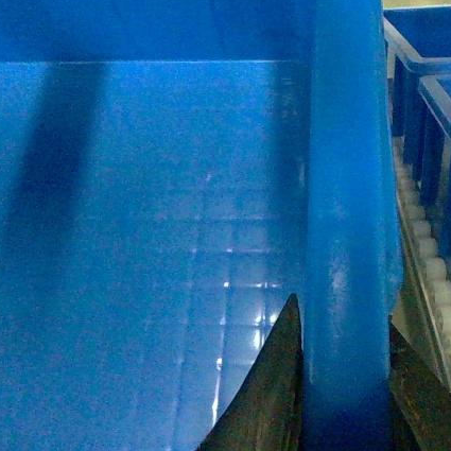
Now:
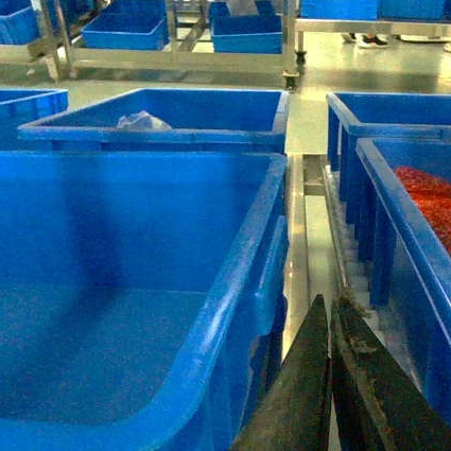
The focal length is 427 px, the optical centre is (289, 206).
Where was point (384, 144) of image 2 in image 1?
[450, 82]
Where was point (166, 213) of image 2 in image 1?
hidden
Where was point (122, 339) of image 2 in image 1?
hidden
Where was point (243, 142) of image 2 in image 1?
hidden
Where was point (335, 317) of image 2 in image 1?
on the gripper
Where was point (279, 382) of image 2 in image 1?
on the gripper
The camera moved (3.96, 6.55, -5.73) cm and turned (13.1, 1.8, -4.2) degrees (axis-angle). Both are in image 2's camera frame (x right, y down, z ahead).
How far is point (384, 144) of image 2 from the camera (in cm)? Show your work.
In image 1: (450, 82)
Lens distortion: small
Without the rotation = (450, 82) rotated by (-13.1, -1.8, 4.2) degrees = (434, 195)
Parallax in y = 195 - 144 = 51 px
Pixels from centre = 195 - 206 = -11 px
Depth = (focal length × move down - pixels from centre × move ahead) / parallax = (427 × 6.55 - (-11) × (-5.73)) / 51 = (2796.85 - 63.03) / 51 = 2733.82 / 51 = 53.6 cm
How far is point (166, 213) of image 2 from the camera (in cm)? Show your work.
In image 1: hidden, so can't triangulate
Estimated depth ≈ 43.5 cm
